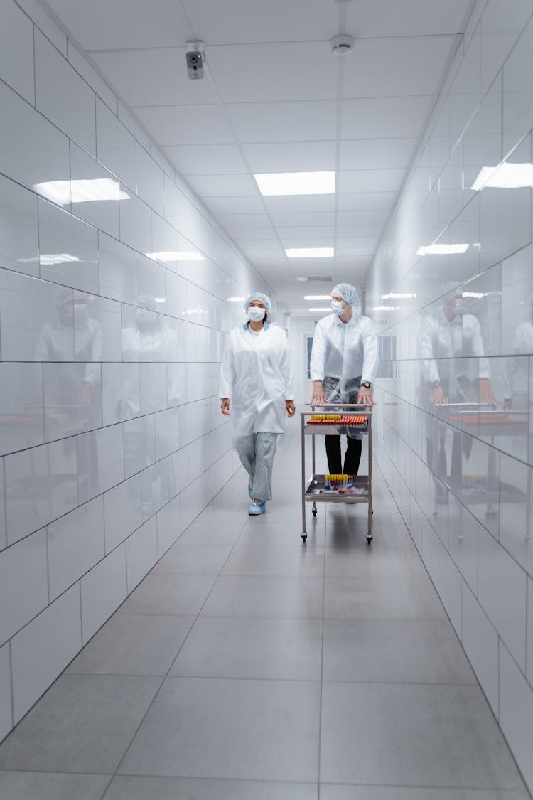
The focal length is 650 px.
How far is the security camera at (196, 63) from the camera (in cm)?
246.9
